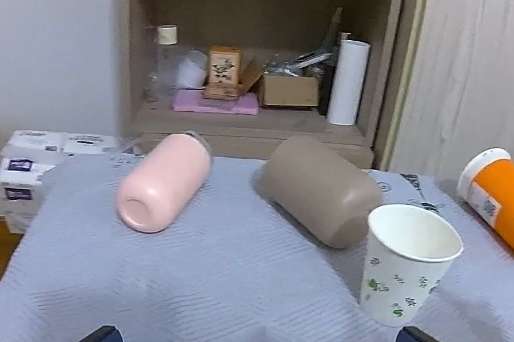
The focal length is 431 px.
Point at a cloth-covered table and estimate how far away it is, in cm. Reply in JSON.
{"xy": [192, 290], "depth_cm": 34.3}
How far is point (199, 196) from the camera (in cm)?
45.1
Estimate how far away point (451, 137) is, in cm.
75.3
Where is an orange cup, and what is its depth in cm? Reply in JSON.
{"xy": [511, 207], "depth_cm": 41.7}
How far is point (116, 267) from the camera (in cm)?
35.4
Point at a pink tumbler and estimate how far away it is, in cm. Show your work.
Location: (163, 183)
Opposite edges: (141, 160), (188, 204)
Size in the image = √((188 − 141)² + (204 − 160)²) = 64 px
True size ≈ 6.1 cm
Depth = focal length × true size / size in the image = 431 × 6.1 / 64 = 41.1 cm
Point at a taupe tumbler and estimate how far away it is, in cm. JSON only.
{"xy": [321, 198], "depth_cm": 37.7}
